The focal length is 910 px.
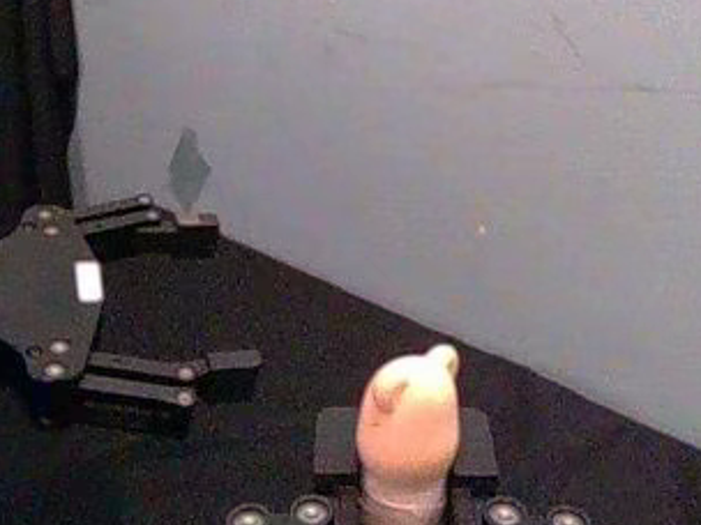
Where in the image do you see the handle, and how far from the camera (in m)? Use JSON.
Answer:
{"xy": [409, 454], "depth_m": 0.141}

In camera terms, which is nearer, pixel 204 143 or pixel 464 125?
pixel 464 125

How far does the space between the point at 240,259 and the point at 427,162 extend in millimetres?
209

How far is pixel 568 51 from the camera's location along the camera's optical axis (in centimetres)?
47.9

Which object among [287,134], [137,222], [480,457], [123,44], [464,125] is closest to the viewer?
[480,457]

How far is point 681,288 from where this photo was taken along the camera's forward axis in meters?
0.468

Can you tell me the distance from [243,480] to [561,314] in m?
0.203

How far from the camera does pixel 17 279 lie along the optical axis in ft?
1.051

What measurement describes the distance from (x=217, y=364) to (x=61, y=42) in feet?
2.255

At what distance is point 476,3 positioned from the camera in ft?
1.698

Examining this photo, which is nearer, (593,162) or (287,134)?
(593,162)

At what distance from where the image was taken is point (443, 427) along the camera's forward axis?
0.142 metres

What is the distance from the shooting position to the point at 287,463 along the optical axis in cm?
46.6

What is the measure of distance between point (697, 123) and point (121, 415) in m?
0.301

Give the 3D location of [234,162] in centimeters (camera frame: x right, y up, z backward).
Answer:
(-9.5, 8.3, -74.6)

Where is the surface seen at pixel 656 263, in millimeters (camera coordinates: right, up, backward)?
(159, 0, -474)

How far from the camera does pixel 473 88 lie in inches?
21.09

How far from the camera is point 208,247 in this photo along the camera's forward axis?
14.78 inches
